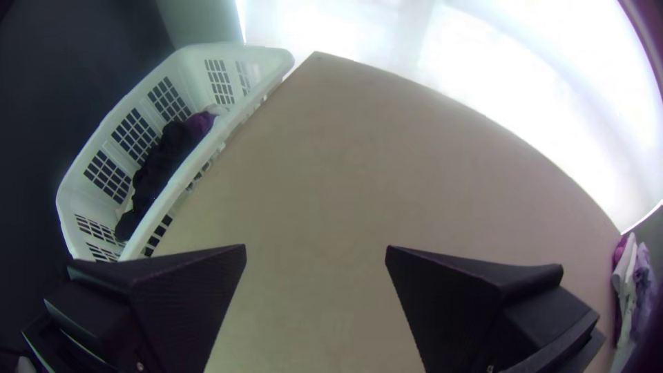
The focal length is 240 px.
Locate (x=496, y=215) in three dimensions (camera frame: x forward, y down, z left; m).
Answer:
(0.275, 0.037, -0.267)

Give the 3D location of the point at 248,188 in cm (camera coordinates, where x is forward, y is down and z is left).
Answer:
(30.0, -0.4, 8.6)

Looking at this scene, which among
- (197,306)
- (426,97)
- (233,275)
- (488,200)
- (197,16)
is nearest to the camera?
(197,306)

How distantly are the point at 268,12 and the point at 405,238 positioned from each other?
76.1 cm

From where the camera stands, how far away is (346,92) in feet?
1.26

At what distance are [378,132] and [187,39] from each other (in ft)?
3.51

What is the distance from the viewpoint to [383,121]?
352mm

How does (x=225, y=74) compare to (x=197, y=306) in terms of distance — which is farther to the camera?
(x=225, y=74)

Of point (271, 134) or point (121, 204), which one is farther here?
point (121, 204)

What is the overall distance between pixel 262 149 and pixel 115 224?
19.72 inches

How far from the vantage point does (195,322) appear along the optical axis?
62 millimetres

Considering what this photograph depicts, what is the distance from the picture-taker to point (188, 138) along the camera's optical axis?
54.3 centimetres

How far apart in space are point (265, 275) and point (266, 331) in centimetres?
6.5

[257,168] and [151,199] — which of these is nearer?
[257,168]

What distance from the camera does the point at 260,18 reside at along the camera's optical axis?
2.076ft

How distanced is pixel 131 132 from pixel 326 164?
1.801 feet

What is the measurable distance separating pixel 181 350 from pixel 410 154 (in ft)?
1.12

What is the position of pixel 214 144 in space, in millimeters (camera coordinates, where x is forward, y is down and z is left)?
(315, -66, 144)

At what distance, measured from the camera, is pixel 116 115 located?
42.5 cm

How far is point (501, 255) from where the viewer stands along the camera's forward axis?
0.25m

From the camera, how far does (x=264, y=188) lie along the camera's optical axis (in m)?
0.30

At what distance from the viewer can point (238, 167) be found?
31.6 cm

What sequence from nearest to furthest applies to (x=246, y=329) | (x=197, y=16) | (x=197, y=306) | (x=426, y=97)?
1. (x=197, y=306)
2. (x=246, y=329)
3. (x=426, y=97)
4. (x=197, y=16)
